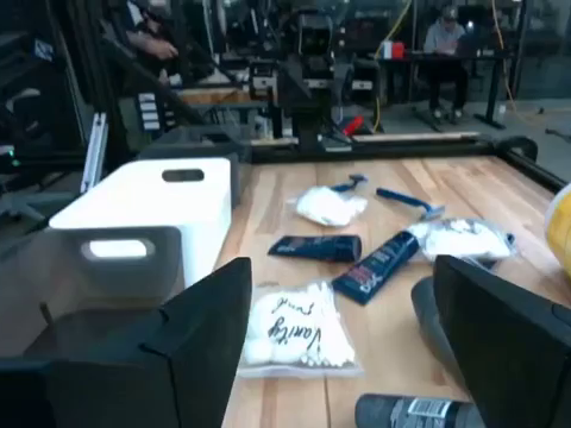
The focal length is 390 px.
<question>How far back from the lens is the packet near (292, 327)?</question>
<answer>It's roughly 291mm from the lens.</answer>
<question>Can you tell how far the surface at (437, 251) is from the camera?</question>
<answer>Maybe 389mm.</answer>
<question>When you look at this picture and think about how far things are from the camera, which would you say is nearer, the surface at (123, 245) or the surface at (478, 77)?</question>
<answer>The surface at (123, 245), it seems.</answer>
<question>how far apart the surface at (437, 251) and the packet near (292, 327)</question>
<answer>I'd say 186mm.</answer>
